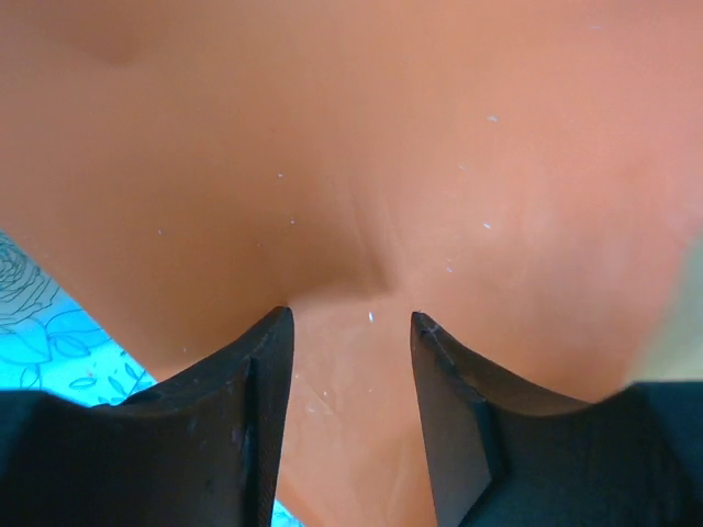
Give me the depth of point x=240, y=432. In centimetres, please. 8.2 centimetres.
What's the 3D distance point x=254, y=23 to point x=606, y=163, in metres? 0.145 metres.
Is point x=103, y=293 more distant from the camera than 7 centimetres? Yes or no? Yes.
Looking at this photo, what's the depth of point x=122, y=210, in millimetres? 139 millimetres.
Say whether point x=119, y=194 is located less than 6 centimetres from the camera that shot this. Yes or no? No.
